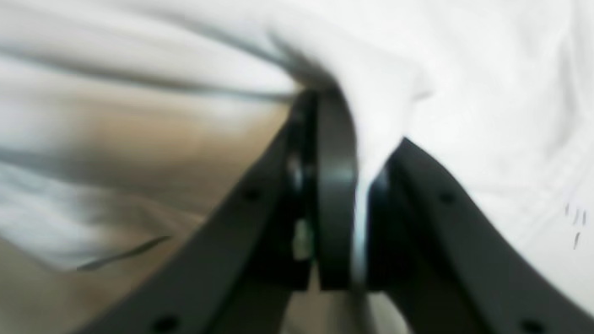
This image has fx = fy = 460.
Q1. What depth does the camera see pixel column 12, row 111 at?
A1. 0.162 meters

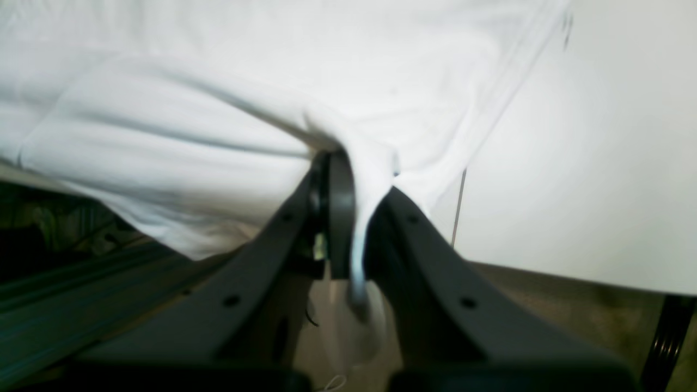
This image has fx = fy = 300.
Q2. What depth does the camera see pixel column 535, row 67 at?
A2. 0.155 meters

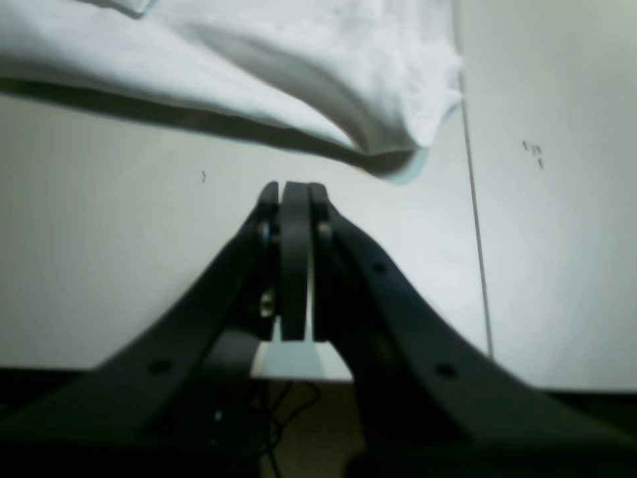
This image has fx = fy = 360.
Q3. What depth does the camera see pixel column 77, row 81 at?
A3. 0.209 meters

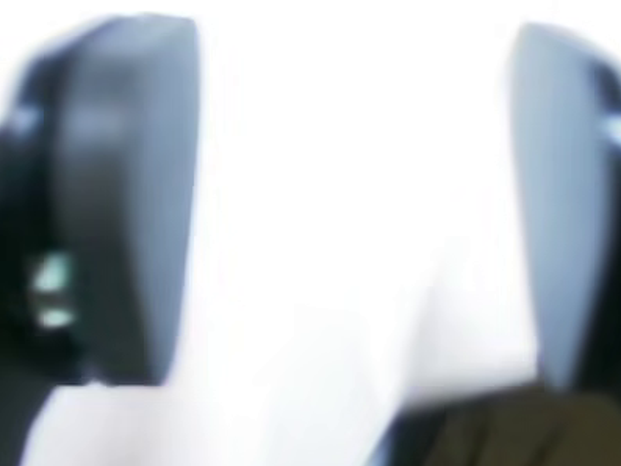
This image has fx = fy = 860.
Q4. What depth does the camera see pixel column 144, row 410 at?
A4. 0.183 meters

